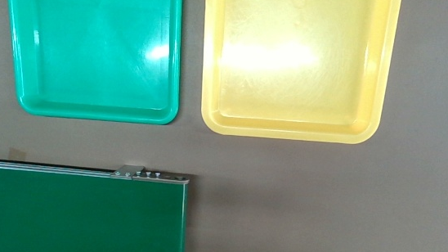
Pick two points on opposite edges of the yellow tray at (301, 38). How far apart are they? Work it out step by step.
True span ≈ 26.3 cm
Edge pixels: (205, 49), (390, 56)
Apparent span = √((390 - 205)² + (56 - 49)²) = 185 px
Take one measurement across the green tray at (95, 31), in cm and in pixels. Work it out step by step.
True span ≈ 25.0 cm
Edge pixels: (13, 46), (179, 46)
Apparent span = 179 - 13 = 166 px
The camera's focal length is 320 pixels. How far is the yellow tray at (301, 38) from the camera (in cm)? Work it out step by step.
Distance = focal length × true span / apparent span = 320 × 26.3 / 185 = 45.5 cm
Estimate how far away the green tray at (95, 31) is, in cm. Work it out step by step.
Distance = focal length × true span / apparent span = 320 × 25.0 / 166 = 48.2 cm
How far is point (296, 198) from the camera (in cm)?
52.9
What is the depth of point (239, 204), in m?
0.536
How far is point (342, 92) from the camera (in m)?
0.482
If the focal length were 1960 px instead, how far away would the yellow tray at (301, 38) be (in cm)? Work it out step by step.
Distance = focal length × true span / apparent span = 1960 × 26.3 / 185 = 278.6 cm
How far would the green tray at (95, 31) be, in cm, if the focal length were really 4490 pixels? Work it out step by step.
Distance = focal length × true span / apparent span = 4490 × 25.0 / 166 = 676.2 cm
